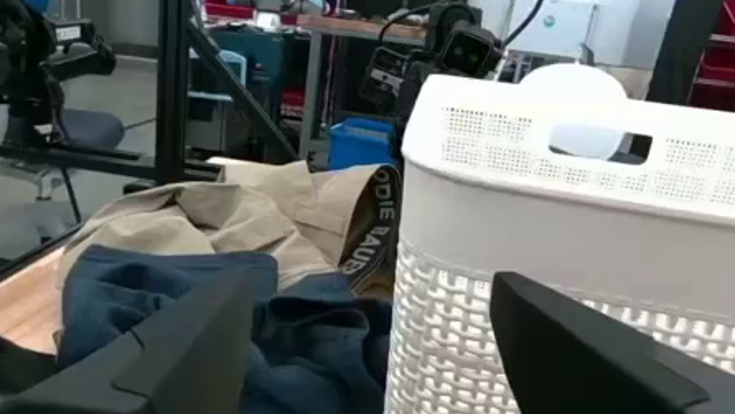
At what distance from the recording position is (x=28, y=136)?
0.78 m

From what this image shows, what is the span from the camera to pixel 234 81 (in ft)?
2.39

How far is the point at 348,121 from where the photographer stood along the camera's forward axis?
237.8 cm

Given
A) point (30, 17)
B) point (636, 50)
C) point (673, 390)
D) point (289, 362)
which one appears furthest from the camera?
point (636, 50)

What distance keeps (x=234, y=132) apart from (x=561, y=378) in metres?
2.87

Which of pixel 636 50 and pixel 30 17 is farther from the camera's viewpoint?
pixel 636 50

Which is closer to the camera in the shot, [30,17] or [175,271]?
[175,271]

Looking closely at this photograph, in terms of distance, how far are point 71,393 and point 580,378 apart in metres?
0.07

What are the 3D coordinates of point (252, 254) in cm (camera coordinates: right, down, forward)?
(-9.2, 3.8, 41.9)

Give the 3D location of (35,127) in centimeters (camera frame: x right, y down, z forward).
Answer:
(-51.6, -12.3, 78.4)

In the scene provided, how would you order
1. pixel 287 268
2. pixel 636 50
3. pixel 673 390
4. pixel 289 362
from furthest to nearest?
pixel 636 50 > pixel 287 268 > pixel 289 362 > pixel 673 390

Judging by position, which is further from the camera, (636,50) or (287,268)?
(636,50)

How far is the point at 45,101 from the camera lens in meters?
0.77

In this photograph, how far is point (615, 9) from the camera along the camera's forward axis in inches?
190.27

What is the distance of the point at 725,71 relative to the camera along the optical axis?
4.19 meters

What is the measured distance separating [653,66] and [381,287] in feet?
16.92

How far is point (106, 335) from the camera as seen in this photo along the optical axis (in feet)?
0.93

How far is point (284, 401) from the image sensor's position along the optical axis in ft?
0.92

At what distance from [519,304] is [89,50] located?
3.029 ft

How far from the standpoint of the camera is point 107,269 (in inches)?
15.05

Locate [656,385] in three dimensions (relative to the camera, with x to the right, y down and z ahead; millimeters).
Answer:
(34, 21, 66)

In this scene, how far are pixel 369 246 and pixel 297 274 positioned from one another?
116 millimetres

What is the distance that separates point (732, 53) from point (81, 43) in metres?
4.67
